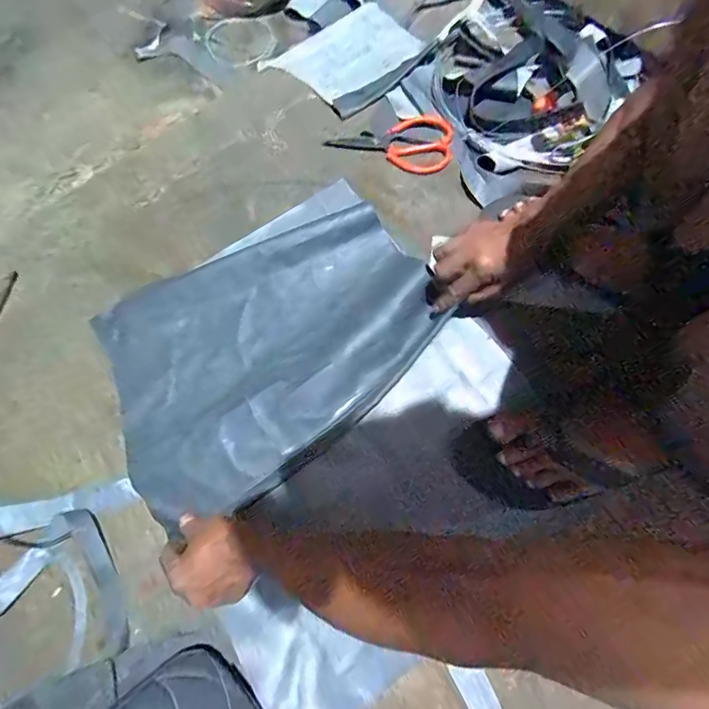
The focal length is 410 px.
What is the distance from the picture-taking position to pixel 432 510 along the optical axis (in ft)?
1.56

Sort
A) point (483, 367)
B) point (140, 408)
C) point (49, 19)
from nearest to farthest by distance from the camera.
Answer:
1. point (140, 408)
2. point (483, 367)
3. point (49, 19)

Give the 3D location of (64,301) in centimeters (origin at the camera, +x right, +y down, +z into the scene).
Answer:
(-43.1, -7.9, 61.4)

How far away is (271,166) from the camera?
675 millimetres

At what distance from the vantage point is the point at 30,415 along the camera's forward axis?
21.92 inches

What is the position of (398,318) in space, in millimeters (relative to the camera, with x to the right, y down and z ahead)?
(59, -48, 549)

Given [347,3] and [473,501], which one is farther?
[347,3]

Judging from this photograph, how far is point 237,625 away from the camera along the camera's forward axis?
470mm

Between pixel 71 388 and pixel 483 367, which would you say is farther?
pixel 483 367

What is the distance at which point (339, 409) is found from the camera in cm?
52.6

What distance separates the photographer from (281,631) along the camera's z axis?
1.511 ft

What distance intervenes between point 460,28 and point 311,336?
0.60m

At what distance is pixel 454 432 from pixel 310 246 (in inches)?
12.82

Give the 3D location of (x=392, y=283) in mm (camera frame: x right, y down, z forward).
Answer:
(53, -99, 572)

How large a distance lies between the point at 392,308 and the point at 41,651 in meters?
0.57

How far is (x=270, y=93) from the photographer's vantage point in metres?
0.72

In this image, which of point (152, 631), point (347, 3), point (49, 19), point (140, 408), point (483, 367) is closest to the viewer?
point (152, 631)

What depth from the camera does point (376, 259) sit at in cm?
59.5

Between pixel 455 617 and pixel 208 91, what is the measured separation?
106.6 cm

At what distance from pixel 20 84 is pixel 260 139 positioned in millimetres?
784

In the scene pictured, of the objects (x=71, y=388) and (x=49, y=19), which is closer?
(x=71, y=388)

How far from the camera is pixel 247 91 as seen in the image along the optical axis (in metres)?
0.74

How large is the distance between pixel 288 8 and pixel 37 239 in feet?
2.57
